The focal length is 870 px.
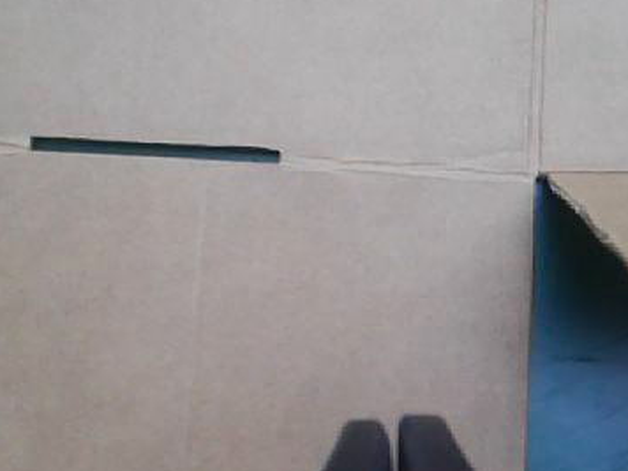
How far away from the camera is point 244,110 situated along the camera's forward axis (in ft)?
0.684

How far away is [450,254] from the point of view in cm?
19.8

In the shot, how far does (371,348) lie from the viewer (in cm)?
19.6

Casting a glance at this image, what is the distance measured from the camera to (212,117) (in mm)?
209

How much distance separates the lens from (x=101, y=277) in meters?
0.205

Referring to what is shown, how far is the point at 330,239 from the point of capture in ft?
0.659

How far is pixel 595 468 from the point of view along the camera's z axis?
187 millimetres

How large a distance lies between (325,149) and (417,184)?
2.3 centimetres

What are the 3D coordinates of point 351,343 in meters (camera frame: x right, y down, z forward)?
(0.009, 0.024, 0.196)

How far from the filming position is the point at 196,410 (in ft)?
0.648

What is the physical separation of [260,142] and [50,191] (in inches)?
1.96

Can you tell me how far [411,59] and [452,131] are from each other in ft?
0.066

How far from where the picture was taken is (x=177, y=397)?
198 mm

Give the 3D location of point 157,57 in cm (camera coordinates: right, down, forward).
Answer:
(-3.7, -4.2, 21.3)

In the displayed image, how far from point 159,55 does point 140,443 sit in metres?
0.091

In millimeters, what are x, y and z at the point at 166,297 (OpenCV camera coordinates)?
(-33, 14, 203)

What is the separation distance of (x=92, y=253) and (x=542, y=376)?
0.106m
